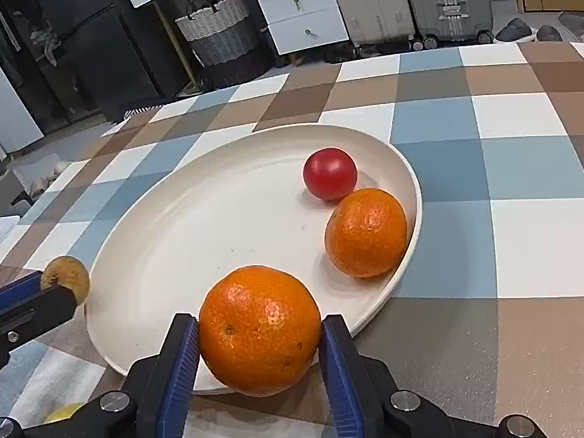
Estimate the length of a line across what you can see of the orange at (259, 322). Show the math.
Actual size ≈ 4.4 cm
Endpoints: (259, 265), (259, 396)
Size in the image = 396 - 265 = 131 px
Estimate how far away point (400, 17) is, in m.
1.561
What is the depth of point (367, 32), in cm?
167.6
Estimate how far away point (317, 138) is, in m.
0.282
